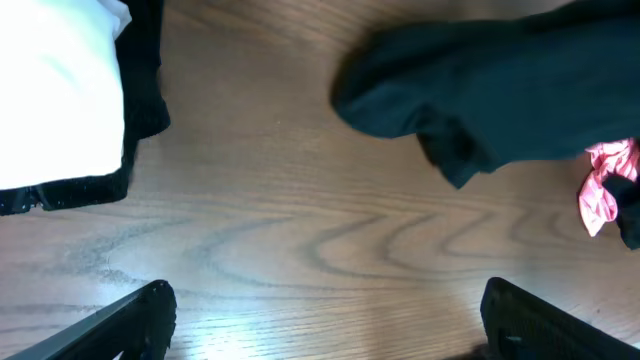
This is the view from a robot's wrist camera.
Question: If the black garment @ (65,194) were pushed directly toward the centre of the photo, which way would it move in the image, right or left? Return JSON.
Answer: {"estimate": "right"}

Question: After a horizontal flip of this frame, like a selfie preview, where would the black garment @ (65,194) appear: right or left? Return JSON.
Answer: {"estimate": "right"}

